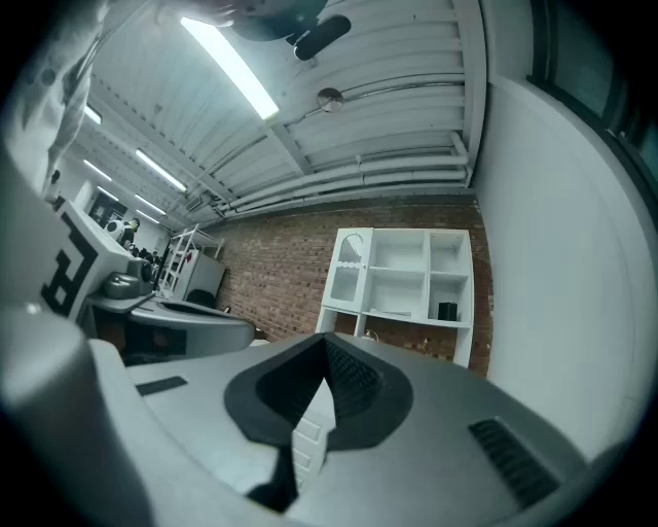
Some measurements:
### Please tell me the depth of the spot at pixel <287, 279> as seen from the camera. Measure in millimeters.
around 1770 mm

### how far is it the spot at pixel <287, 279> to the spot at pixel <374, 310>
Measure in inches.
around 44.2 in

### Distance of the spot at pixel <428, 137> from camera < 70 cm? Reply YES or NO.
NO

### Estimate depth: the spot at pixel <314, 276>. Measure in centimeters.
around 162.8 cm

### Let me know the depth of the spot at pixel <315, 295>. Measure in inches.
around 60.2 in

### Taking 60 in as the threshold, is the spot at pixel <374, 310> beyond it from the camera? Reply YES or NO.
NO

